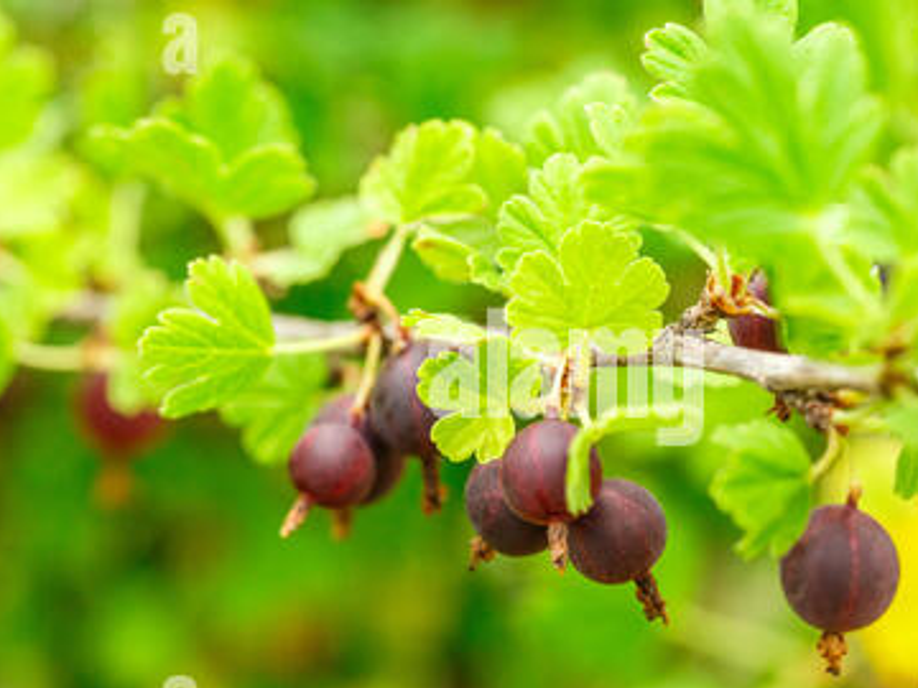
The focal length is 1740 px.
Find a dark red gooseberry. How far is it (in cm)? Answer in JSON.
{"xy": [840, 574], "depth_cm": 21.8}
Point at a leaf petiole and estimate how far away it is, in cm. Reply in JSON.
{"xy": [322, 345], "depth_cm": 24.0}
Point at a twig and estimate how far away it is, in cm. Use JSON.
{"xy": [659, 358], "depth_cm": 21.9}
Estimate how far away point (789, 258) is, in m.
0.200
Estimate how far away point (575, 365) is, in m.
0.218
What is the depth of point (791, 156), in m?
0.198
